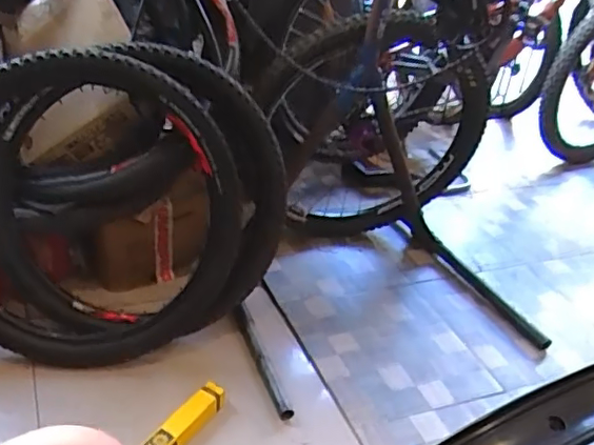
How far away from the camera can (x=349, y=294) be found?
5.301 ft

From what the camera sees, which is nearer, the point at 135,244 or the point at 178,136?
the point at 178,136

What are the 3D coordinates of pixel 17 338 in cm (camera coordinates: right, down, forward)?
(-59.1, 24.5, 126.2)

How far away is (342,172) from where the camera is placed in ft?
6.951

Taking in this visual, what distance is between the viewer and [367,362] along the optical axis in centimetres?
157.8

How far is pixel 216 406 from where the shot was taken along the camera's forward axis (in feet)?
4.143

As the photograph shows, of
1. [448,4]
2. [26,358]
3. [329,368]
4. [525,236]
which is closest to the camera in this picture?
[448,4]

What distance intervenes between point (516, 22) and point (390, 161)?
0.558 m

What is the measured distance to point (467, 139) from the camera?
183.1 centimetres

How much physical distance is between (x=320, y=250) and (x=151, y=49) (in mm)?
815

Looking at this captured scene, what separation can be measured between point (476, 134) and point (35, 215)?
3.945 ft

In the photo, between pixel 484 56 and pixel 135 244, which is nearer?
pixel 135 244

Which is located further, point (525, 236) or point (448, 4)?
point (525, 236)

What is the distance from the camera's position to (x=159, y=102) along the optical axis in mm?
1226

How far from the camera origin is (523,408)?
0.299 meters

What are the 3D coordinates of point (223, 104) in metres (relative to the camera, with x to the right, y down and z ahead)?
(-0.154, -0.248, 1.281)

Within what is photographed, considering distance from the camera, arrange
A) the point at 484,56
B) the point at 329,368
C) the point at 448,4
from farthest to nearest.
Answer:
1. the point at 484,56
2. the point at 329,368
3. the point at 448,4

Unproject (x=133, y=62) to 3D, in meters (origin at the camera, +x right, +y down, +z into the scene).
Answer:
(-0.329, -0.322, 1.213)

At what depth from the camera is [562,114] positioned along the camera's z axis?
2.488 m

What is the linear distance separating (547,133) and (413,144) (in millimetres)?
569

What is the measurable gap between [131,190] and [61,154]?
0.171 metres

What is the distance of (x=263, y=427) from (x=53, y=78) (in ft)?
2.708

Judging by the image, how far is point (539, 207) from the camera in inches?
91.14
